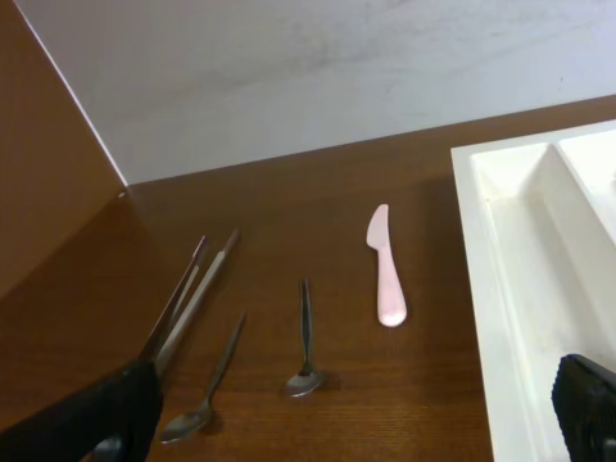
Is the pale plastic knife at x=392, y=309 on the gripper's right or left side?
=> Pretty sure it's right.
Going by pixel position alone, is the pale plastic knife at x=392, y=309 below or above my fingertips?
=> The pale plastic knife at x=392, y=309 appears above the fingertips in the picture.
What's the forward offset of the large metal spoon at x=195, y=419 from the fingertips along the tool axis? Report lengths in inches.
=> 5.0 in from the fingertips.
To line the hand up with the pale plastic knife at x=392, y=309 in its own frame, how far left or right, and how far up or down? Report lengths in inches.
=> It's 0.9 in to the right and 4.7 in down in the gripper's frame.
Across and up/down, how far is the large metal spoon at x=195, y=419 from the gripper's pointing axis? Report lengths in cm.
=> The alignment correction needed for the large metal spoon at x=195, y=419 in the gripper's frame is 11.2 cm to the left and 16.7 cm down.
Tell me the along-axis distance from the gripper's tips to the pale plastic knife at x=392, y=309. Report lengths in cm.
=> Around 18.7 cm forward.
